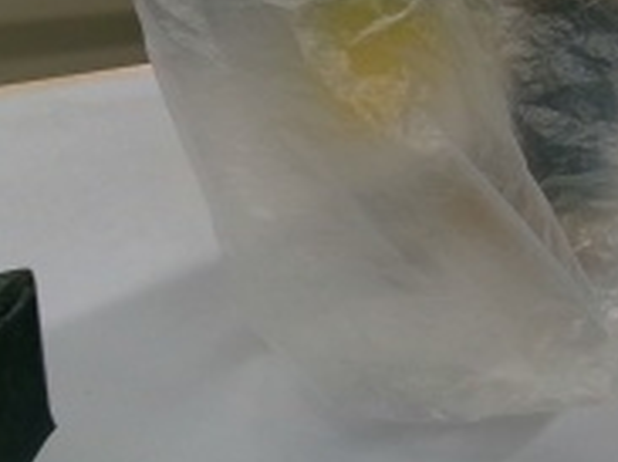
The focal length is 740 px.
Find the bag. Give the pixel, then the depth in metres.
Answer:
[474,106], 0.171 metres

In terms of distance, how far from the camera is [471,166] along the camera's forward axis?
169mm

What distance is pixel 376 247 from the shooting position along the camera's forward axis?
7.10 inches

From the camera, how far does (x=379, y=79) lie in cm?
16.4

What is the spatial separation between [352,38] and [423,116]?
23 mm

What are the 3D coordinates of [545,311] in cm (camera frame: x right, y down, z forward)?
(5.9, 2.1, 18.7)

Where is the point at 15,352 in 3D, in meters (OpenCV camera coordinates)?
(-0.035, 0.014, 0.084)

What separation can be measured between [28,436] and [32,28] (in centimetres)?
157.5

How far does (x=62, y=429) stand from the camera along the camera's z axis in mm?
207

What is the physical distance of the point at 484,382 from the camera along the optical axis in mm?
200

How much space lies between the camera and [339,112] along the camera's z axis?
16.5 cm

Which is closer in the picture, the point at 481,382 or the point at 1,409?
the point at 1,409

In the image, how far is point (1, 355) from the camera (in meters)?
0.081

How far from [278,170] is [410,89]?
0.036 m

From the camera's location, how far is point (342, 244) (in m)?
0.182

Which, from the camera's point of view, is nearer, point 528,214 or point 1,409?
point 1,409

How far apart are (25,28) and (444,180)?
151.1 centimetres
